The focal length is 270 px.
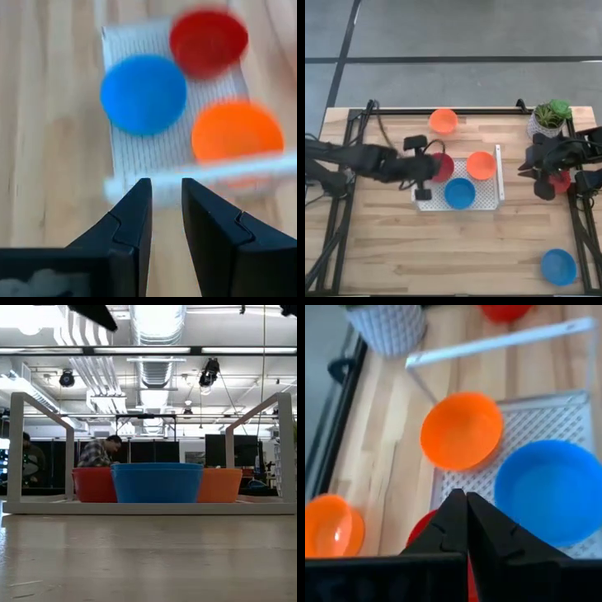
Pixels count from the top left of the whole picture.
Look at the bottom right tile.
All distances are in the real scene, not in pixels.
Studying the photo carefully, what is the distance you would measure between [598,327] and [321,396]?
2082 millimetres

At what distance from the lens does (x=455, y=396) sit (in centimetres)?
39.1

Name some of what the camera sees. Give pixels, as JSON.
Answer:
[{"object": "red bowl", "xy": [417, 530]}]

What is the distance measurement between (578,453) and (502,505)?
0.11m

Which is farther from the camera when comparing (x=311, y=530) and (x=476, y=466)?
(x=311, y=530)

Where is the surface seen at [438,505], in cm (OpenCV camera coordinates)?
(-2.3, 7.6, 39.1)

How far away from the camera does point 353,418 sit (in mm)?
530

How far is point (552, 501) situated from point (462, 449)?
146 millimetres

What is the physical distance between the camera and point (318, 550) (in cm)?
42.6

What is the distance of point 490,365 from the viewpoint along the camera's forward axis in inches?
18.07

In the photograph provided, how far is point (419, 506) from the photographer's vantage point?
1.323ft

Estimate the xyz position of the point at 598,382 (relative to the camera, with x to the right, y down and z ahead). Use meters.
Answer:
(0.202, -0.099, 0.379)

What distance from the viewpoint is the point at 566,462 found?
13.02 inches

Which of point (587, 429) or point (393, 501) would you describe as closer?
point (587, 429)

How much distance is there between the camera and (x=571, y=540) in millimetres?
271

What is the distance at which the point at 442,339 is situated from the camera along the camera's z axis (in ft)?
1.73

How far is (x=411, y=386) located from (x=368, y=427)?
0.11 m

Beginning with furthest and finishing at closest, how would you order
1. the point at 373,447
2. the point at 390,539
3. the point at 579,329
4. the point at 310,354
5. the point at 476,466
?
the point at 310,354 > the point at 373,447 > the point at 390,539 > the point at 476,466 > the point at 579,329
